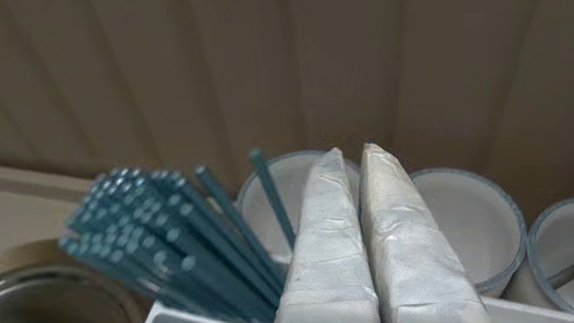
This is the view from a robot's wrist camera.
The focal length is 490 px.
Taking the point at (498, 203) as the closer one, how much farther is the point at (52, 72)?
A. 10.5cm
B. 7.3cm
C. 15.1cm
B. 7.3cm
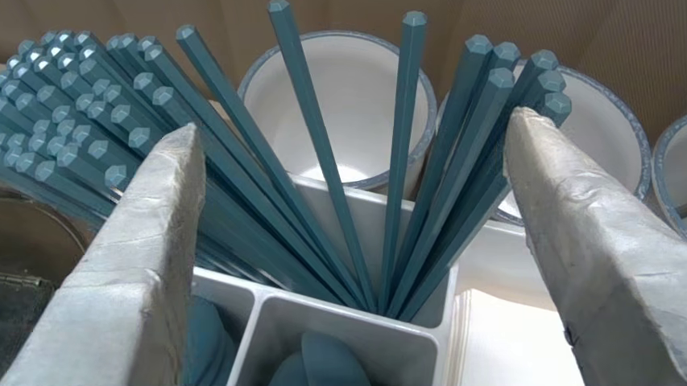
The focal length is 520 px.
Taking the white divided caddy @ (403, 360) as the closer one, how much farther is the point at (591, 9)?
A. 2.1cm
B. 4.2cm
B. 4.2cm
